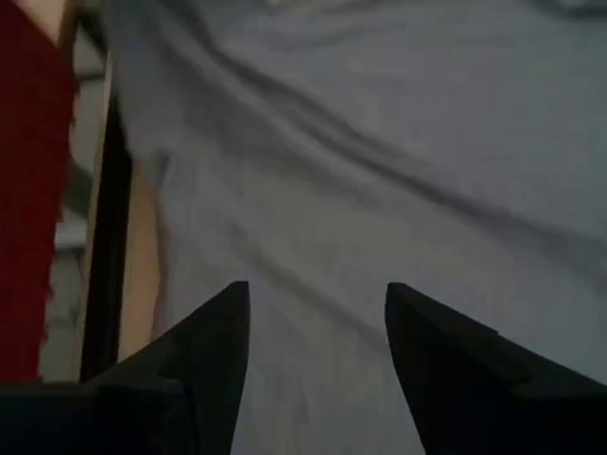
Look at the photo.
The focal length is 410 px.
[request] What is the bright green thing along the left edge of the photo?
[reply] The thing along the left edge is red, not green, and it's too dim to tell exactly what it is.
[request] Which is the more distant of the grey cloth at (449, 166) and the point at (167, 76)?
[reply] The point at (167, 76)
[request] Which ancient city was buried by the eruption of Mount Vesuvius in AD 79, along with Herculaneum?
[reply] Pompeii was buried along with Herculaneum in that eruption.
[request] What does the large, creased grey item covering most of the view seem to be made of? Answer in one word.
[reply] Fabric
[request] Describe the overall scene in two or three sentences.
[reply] The view is dim and a little blurry, looking at a wrinkled sheet of material that fills most of the picture. Two dark gripper fingers reach in from the bottom, and a strip of red runs along the left side near a light brown edge.
